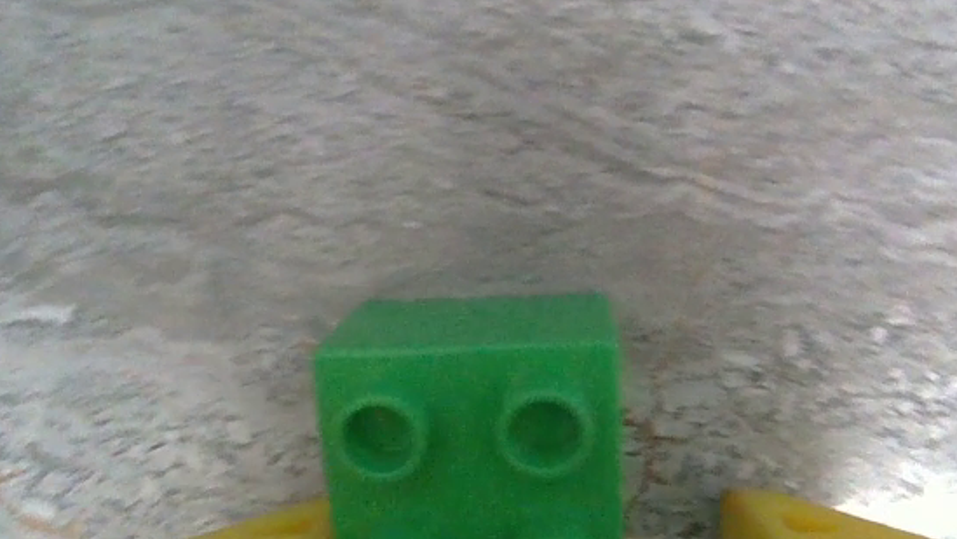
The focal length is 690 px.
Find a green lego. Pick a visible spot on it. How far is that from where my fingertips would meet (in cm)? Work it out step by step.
Where the fingertips would meet: at (542, 529), depth ≈ 9.3 cm
Green lego: at (473, 414), depth ≈ 6.9 cm
Ahead = object depth − fingertip depth = 6.9 − 9.3 = -2.4 cm
Right of the fingertips ≈ -0.7 cm
Down from the fingertips ≈ -2.1 cm
Straight-line distance = √(ahead² + right² + down²) = √((-2.4)² + (-0.7)² + (-2.1)²) = 3.3 cm
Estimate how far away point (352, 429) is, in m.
0.068
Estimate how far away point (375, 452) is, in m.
0.069
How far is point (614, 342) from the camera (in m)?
0.069
